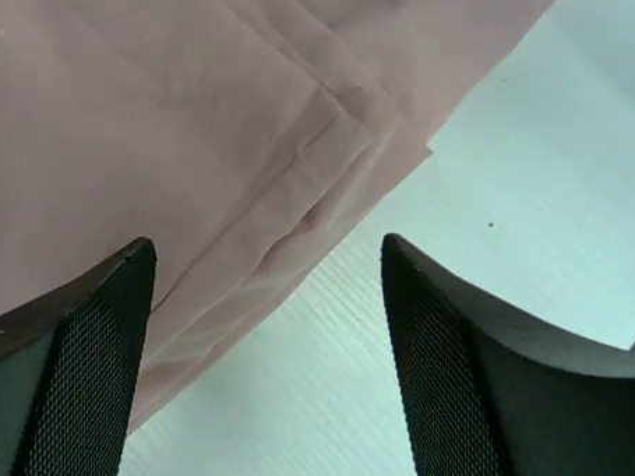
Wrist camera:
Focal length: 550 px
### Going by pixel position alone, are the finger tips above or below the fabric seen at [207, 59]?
below

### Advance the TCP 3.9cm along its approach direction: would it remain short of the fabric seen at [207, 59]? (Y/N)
Y

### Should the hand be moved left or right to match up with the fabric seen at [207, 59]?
left

